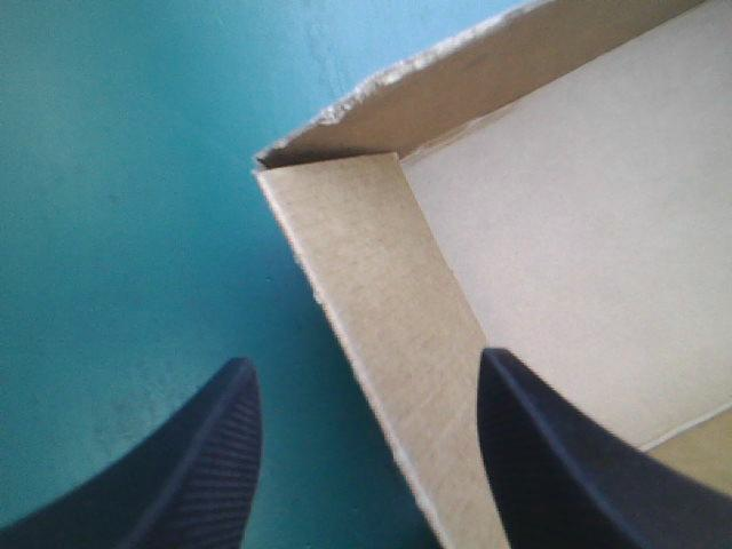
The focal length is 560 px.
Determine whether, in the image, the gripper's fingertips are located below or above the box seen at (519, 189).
below
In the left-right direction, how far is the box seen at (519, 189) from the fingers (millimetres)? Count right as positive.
+77
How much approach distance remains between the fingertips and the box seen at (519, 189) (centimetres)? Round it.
17
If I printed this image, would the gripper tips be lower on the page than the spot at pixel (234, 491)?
no
